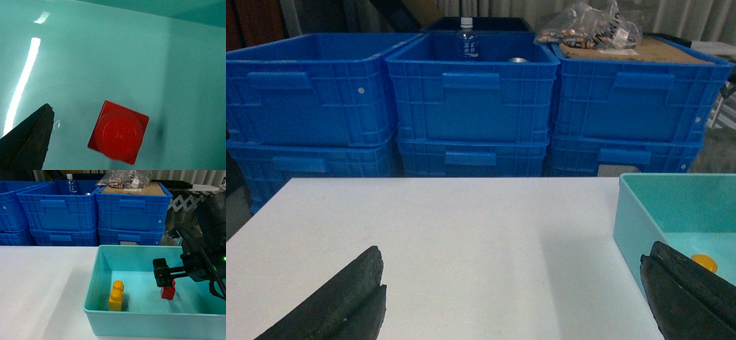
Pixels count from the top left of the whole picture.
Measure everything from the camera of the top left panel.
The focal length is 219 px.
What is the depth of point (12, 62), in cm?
18.3
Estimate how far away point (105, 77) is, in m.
0.181
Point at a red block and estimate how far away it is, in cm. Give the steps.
Position in the image: (118, 131)
Opposite edges: (95, 124), (141, 142)
Span in the image = √((141 − 95)² + (142 − 124)²) = 49 px
Physical span ≈ 2.8 cm
Distance = focal length × physical span ÷ span in the image = 219 × 2.8 ÷ 49 = 12.5 cm
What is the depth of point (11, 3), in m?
0.194
